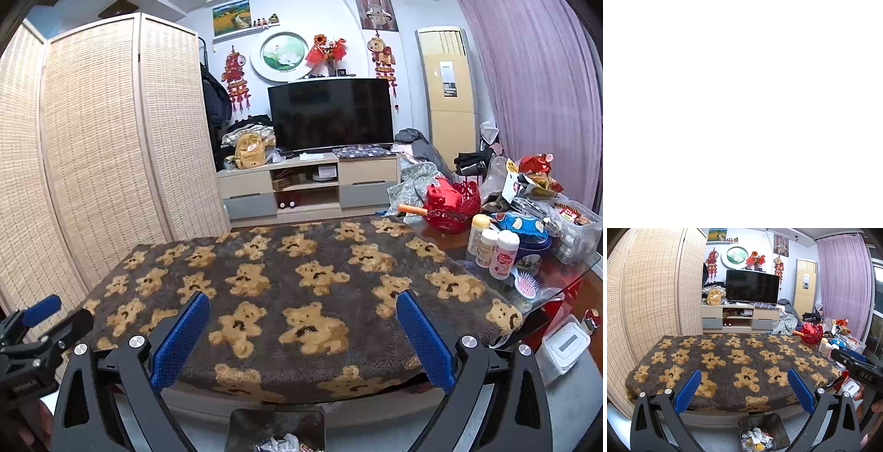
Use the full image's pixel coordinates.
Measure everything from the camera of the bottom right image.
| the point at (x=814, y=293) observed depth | 1.65 m |
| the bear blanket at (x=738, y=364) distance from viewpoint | 0.47 m |
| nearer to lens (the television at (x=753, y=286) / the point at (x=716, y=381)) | the point at (x=716, y=381) |
